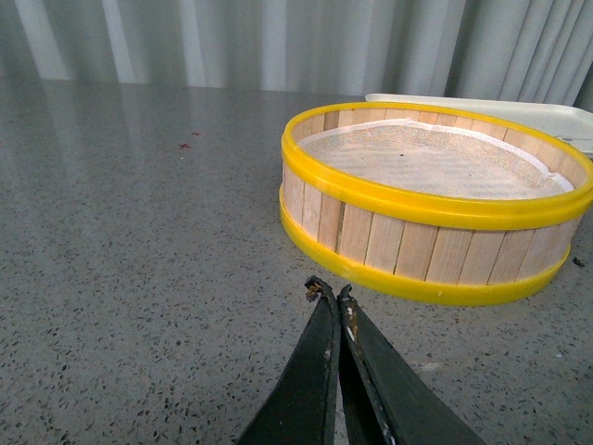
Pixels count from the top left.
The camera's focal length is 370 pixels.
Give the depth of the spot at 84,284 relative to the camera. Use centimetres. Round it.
22 centimetres
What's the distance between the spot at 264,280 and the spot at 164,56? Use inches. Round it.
26 inches
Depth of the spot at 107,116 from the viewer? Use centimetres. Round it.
53 centimetres
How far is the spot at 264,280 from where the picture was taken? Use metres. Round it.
0.23 metres
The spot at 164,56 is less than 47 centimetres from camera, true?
nope
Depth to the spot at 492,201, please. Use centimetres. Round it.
19 centimetres
